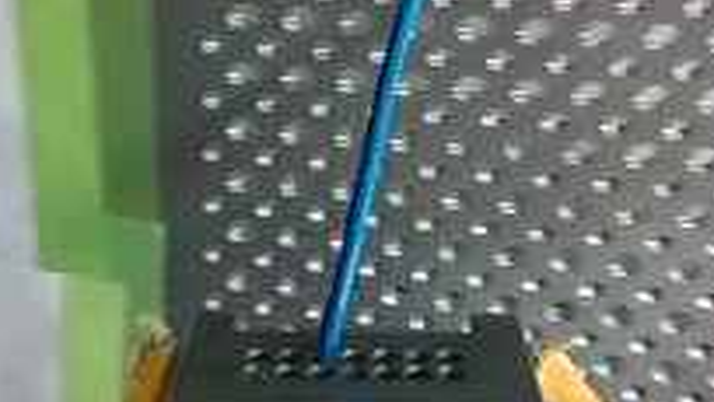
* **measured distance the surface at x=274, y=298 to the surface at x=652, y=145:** 14.8 centimeters.
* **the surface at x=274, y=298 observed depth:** 39.9 centimeters.
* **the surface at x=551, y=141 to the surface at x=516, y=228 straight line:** 3.4 centimeters.
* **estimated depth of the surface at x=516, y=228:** 37.4 centimeters.
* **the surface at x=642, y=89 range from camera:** 35.1 centimeters.
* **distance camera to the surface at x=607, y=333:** 38.2 centimeters.
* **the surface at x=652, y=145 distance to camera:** 35.7 centimeters.
